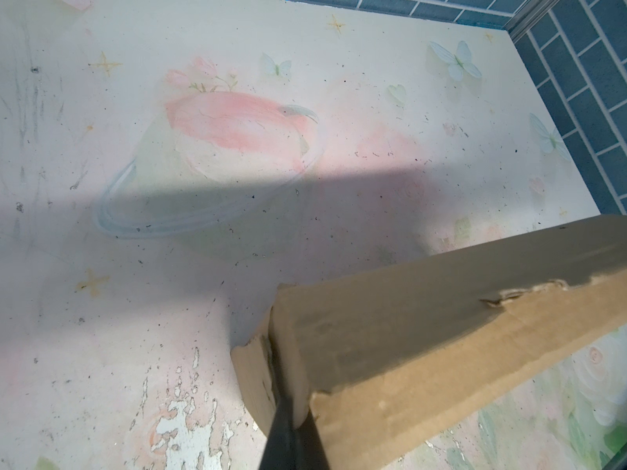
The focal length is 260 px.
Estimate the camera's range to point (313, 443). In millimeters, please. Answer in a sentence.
Point (313, 443) appears at a camera distance of 67 mm.
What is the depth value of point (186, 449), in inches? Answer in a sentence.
From where the picture was taken, point (186, 449) is about 7.8 in away.
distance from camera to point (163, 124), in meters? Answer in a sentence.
Point (163, 124) sits 0.280 m from the camera.
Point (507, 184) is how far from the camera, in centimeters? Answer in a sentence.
Point (507, 184) lies at roughly 48.4 cm from the camera.
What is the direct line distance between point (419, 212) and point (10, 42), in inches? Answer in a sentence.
From point (419, 212) to point (10, 42) it is 19.1 in.
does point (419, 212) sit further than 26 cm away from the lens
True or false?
true
